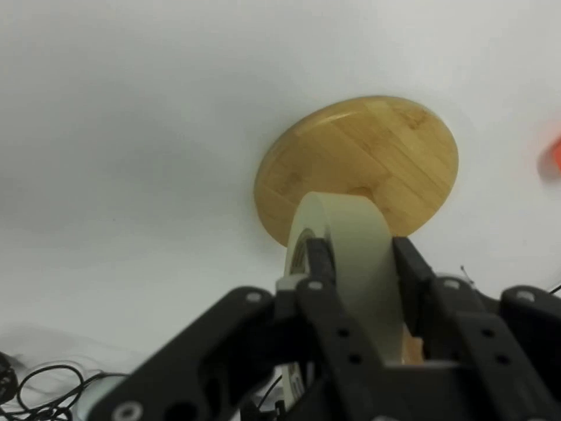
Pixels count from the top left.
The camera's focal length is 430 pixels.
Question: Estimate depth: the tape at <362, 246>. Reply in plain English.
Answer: 6.5 in.

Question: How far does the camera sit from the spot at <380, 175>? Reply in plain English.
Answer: I'd estimate 12.6 in.

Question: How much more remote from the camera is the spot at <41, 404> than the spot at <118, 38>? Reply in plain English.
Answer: It's 11.8 in deeper.

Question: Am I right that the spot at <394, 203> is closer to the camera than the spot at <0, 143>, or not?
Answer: no

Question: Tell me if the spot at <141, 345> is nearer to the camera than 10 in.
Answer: no

